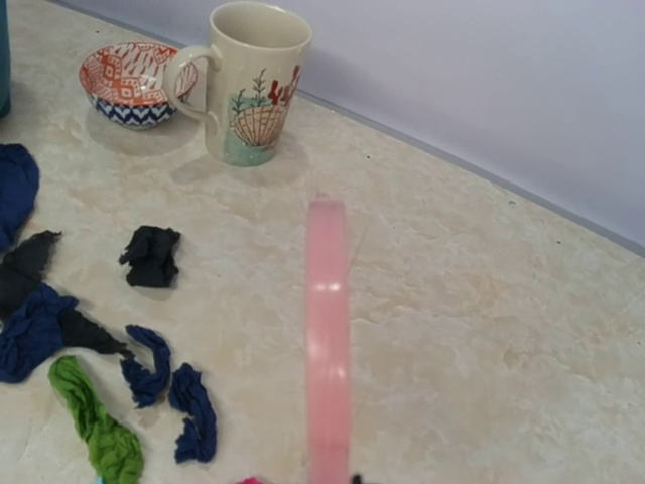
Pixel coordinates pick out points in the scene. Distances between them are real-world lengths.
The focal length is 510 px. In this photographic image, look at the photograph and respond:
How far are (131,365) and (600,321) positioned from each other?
448 mm

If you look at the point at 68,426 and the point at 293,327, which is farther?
the point at 293,327

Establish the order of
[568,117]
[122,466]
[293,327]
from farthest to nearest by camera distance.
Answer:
1. [568,117]
2. [293,327]
3. [122,466]

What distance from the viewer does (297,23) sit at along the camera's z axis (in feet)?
1.493

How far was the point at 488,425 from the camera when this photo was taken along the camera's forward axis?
1.263ft

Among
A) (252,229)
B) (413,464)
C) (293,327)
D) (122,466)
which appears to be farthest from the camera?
(252,229)

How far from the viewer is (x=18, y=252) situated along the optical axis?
0.377m

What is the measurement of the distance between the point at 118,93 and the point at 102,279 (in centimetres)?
23.5

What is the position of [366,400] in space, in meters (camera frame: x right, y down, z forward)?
(0.037, 0.119, 0.376)

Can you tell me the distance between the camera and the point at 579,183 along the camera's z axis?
1.956 feet

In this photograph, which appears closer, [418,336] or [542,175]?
[418,336]

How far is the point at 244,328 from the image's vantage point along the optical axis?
1.287 ft

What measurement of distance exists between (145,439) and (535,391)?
318 millimetres

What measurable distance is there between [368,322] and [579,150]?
13.93 inches

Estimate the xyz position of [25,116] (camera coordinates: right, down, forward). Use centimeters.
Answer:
(-30.4, -13.1, 48.4)

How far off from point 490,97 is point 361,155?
16.7 cm

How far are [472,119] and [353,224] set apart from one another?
0.223 m

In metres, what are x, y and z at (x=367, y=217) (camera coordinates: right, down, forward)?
(0.049, -0.025, 0.505)

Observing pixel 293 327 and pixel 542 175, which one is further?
pixel 542 175

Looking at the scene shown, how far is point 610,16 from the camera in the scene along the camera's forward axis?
45.8 cm

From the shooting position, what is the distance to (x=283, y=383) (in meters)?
0.370

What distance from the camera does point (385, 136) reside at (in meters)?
0.603

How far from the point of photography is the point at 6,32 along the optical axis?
1.368 feet
